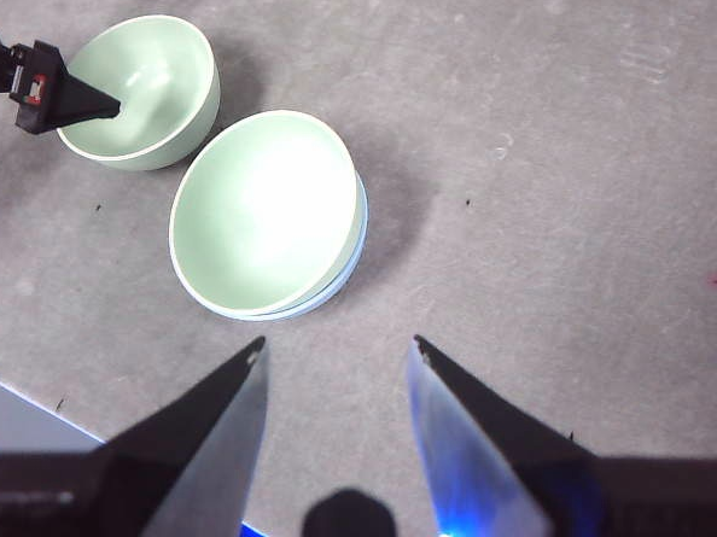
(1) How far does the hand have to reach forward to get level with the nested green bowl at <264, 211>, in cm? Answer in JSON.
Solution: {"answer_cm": 27.6}
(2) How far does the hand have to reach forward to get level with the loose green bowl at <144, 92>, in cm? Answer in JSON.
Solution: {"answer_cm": 38.1}
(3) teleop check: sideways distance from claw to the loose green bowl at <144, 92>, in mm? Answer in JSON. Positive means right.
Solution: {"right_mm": -171}
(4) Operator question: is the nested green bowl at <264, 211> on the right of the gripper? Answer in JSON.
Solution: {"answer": false}
